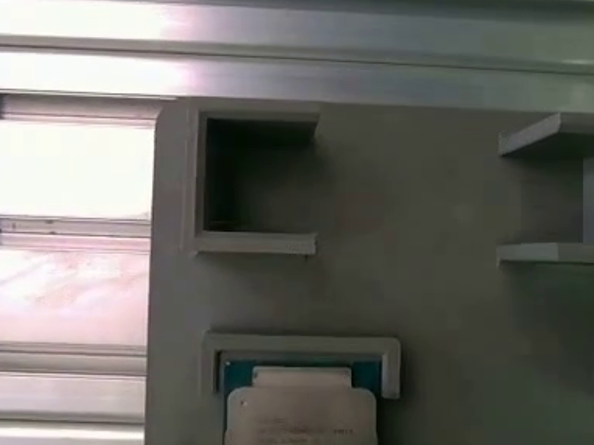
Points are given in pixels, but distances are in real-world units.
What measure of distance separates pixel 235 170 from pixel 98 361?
7.5cm

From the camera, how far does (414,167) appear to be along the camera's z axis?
0.20m

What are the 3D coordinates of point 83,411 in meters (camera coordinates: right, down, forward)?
(-0.068, 0.060, 0.193)

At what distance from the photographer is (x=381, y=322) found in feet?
0.63

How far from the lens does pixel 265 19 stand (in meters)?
0.20

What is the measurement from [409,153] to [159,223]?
0.266ft

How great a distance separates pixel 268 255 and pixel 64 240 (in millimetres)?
66

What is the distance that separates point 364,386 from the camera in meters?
0.18

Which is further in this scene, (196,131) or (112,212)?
(112,212)

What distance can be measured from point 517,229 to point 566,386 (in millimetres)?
52

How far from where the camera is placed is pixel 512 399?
0.637 feet

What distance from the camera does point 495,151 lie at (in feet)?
0.65

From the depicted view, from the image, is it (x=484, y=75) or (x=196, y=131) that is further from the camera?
(x=484, y=75)

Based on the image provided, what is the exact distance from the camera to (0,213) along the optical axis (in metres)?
0.19

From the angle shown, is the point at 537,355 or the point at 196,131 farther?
the point at 537,355

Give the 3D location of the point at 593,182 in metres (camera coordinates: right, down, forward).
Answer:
(0.091, -0.012, 0.192)

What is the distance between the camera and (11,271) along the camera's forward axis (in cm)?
19.3
